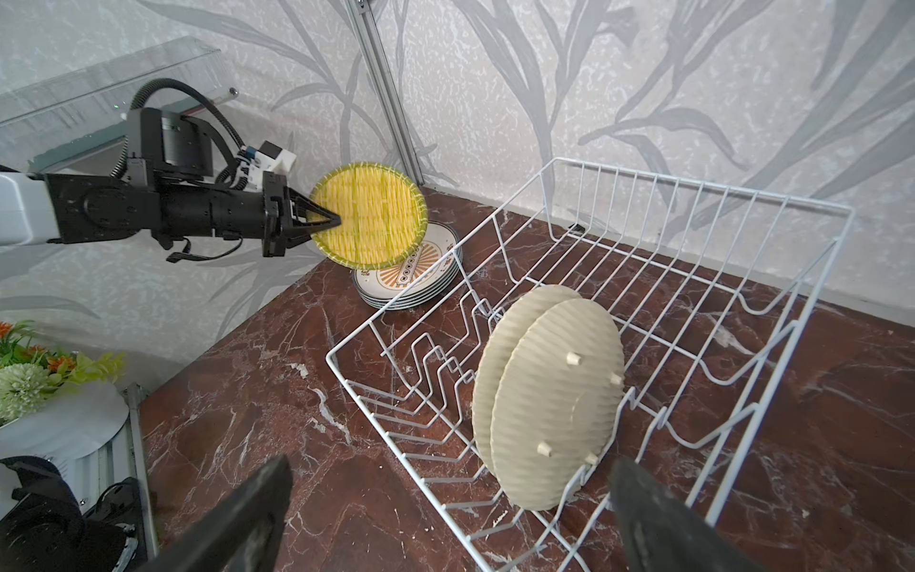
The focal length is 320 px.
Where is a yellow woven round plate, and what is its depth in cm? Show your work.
Position in the image: (370, 193)
Opposite edges: (366, 162), (372, 269)
Span in the image = sqrt((372 - 366)**2 + (269 - 162)**2) = 107 px
True span ~ 16.4 cm
Depth = focal length * true span / span in the image = 320 * 16.4 / 107 = 49.0 cm
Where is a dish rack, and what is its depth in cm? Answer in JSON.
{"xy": [662, 245], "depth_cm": 51.1}
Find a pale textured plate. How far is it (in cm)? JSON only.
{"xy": [557, 400], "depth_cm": 25.4}
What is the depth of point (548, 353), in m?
0.25
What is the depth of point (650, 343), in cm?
39.6
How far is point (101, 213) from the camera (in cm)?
30.4
